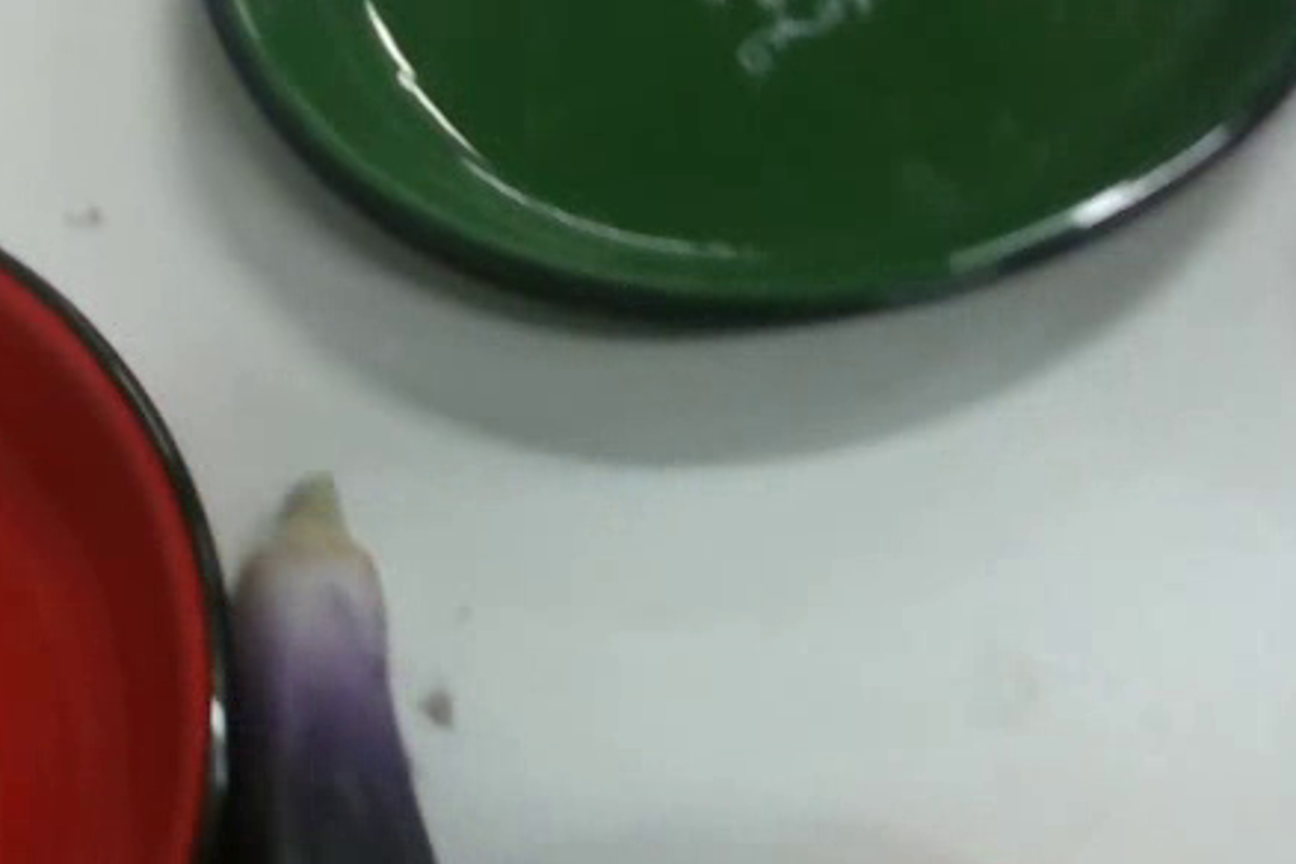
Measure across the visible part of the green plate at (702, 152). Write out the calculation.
Real size ≈ 15.3 cm
Opposite edges: (306, 152), (1220, 152)
Apparent size = 1220 - 306 = 914 px
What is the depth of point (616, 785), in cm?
29.9
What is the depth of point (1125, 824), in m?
0.285
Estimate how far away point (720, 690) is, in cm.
30.2
